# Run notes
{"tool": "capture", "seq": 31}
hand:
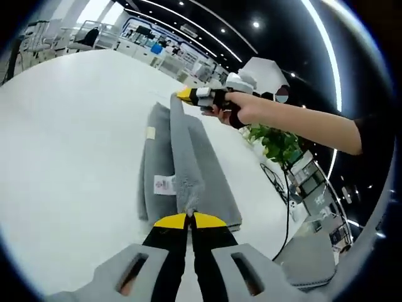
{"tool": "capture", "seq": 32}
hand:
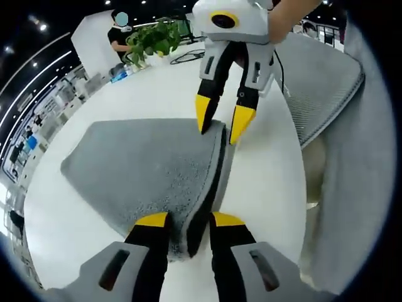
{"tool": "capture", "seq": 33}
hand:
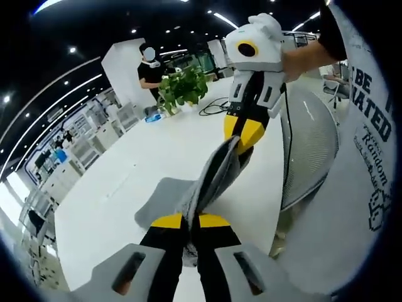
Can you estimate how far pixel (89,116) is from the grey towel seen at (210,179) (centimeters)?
397.5
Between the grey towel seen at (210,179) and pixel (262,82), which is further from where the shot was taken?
pixel (262,82)
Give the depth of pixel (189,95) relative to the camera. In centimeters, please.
74.7
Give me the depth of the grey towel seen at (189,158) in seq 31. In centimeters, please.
16.0
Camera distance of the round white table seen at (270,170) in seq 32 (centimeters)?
14.0
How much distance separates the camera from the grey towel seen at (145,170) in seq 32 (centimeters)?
15.4
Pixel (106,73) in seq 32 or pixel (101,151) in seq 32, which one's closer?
pixel (101,151) in seq 32
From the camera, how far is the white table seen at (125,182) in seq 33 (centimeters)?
50.6
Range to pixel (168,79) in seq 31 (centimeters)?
81.1
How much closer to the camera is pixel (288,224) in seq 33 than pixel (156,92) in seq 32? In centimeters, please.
14.1
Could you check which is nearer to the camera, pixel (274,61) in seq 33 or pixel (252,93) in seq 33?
pixel (274,61) in seq 33
